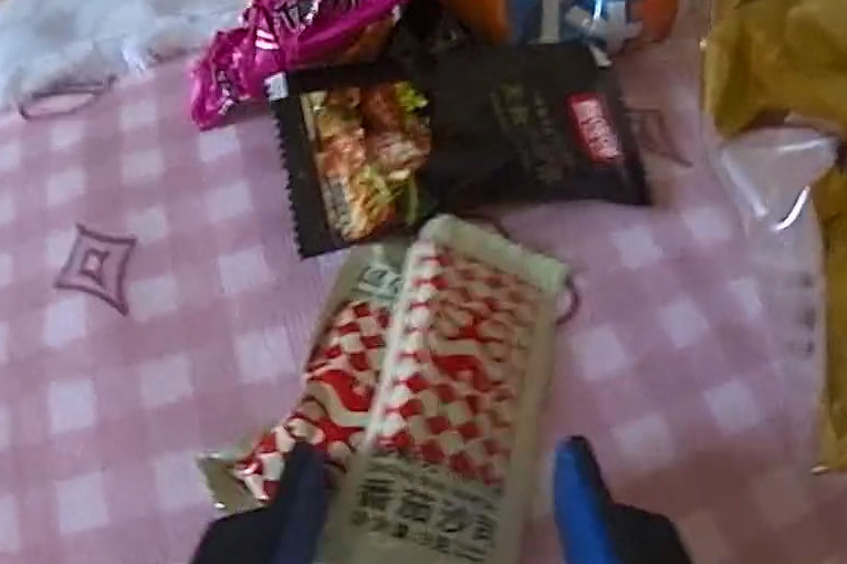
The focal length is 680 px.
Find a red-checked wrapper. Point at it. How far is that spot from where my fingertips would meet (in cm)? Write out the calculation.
Where the fingertips would meet: at (434, 465), depth ≈ 13.1 cm
Red-checked wrapper: at (439, 484), depth ≈ 12.1 cm
Forward = object depth - fingertip depth = 12.1 - 13.1 = -1.0 cm
Right of the fingertips ≈ 0.1 cm
Down from the fingertips ≈ 0.1 cm
Straight-line distance = √(forward² + right² + down²) = √((-1.0)² + 0.1² + 0.1²) = 1.0 cm
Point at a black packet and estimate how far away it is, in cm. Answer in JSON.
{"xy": [384, 145], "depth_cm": 16.4}
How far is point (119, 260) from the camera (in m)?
0.160
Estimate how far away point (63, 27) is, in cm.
21.9
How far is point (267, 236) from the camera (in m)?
0.165
